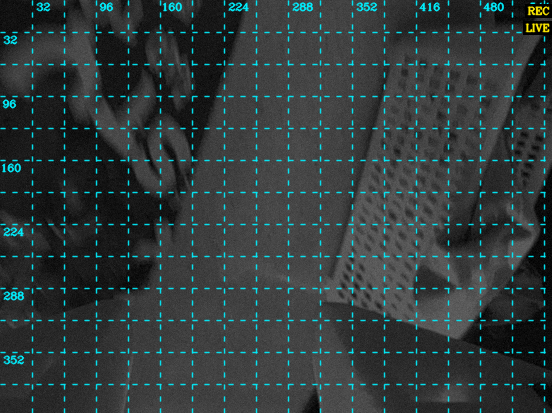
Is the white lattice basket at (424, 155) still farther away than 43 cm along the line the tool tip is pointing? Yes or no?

no

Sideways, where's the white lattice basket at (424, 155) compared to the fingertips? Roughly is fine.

15 cm right

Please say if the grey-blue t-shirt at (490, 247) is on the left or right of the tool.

right

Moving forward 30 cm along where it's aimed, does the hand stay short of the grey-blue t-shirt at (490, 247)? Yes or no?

no

